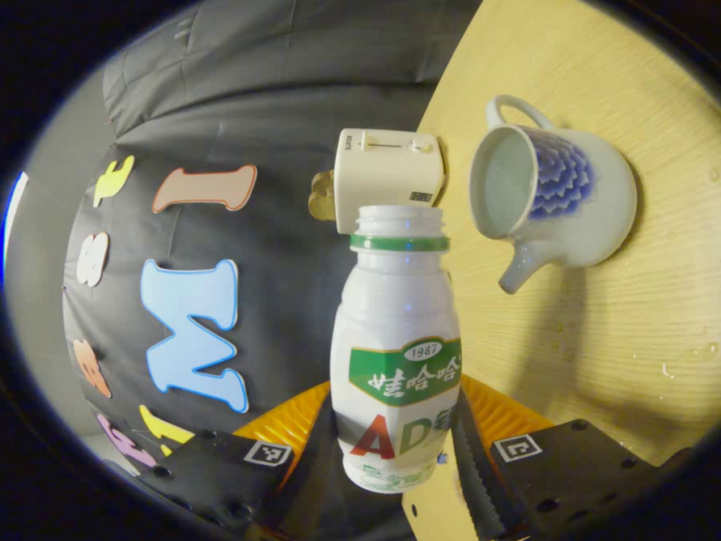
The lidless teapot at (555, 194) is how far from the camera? About 7.7 centimetres.
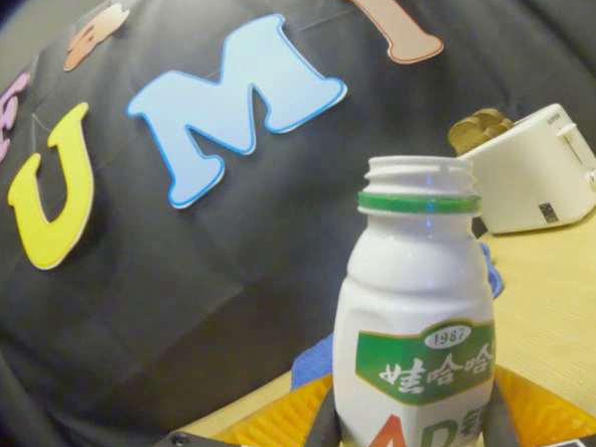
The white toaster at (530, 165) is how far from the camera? About 35.6 centimetres.
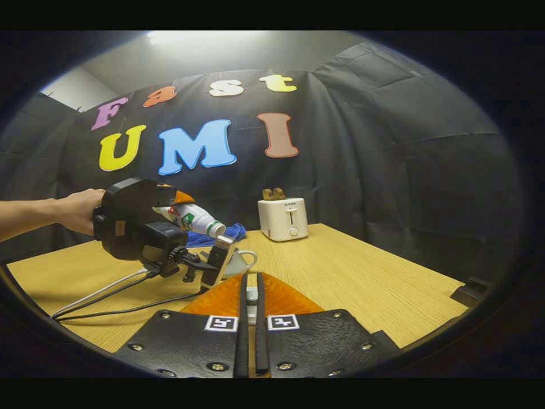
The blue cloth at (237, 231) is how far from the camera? About 65.7 centimetres.
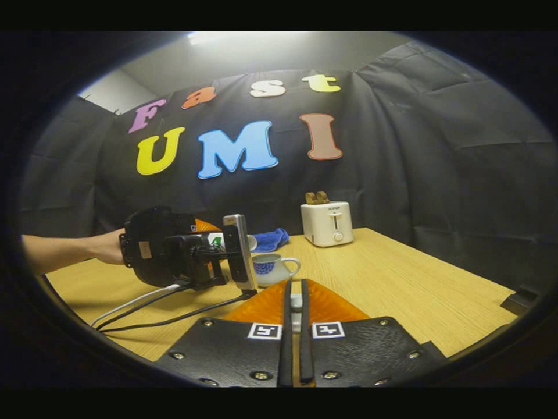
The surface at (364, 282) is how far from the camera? About 26.3 centimetres.
